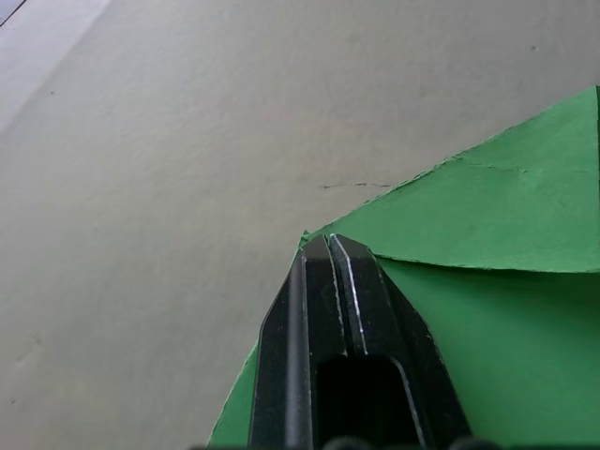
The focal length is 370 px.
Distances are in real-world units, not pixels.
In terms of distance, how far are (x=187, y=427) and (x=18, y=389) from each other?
0.177ft

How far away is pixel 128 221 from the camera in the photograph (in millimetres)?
125

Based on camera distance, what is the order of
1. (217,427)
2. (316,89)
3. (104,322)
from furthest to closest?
1. (316,89)
2. (104,322)
3. (217,427)

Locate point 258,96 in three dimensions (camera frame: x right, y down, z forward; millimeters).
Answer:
(-16, -49, 142)

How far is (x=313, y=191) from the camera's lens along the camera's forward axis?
116 mm

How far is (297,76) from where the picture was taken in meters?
0.143

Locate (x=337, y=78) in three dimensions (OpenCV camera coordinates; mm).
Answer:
(14, -54, 138)

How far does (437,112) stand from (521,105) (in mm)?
25

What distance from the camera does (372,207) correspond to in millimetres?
107

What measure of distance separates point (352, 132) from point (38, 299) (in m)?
0.115

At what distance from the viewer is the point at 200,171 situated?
0.129 metres

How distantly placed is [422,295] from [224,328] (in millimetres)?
53

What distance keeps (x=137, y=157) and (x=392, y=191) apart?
0.094 m

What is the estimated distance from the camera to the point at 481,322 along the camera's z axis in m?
0.086

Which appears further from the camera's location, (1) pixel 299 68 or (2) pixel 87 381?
(1) pixel 299 68

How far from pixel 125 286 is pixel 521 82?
5.51 inches

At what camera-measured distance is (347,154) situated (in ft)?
0.395

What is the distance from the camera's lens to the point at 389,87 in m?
0.130

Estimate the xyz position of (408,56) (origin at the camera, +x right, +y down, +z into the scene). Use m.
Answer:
(0.040, -0.061, 0.135)

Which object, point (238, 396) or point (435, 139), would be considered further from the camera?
point (435, 139)

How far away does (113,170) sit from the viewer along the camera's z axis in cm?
13.7

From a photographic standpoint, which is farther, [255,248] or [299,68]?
[299,68]

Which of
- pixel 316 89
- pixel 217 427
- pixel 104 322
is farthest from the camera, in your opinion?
pixel 316 89
